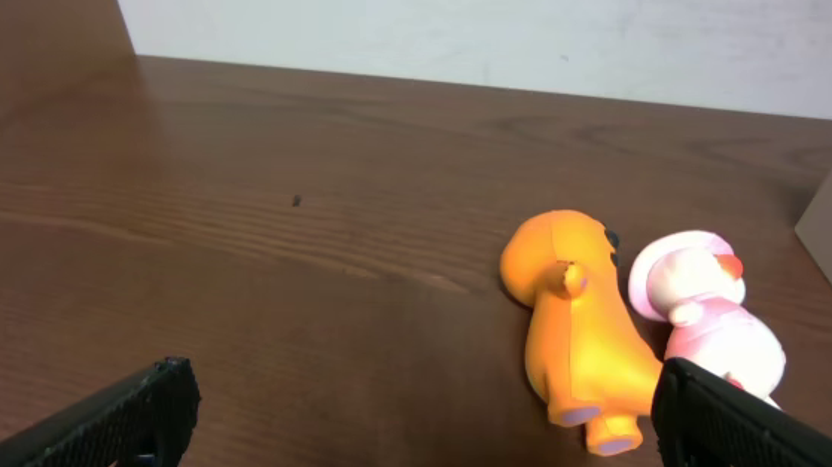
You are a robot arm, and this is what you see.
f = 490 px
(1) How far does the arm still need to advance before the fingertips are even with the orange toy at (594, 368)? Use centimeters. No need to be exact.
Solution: 10
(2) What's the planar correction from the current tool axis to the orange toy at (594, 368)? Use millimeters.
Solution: 82 right; 90 down
